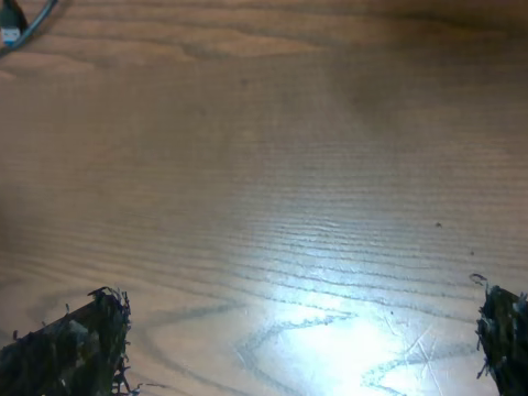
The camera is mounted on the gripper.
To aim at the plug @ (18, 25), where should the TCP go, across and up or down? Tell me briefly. Approximately 22.8 cm left and 7.8 cm up.
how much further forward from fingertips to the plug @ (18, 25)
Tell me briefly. 24.7 cm from the fingertips.
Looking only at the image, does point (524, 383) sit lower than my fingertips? Yes.
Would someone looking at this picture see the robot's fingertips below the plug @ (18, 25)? Yes.
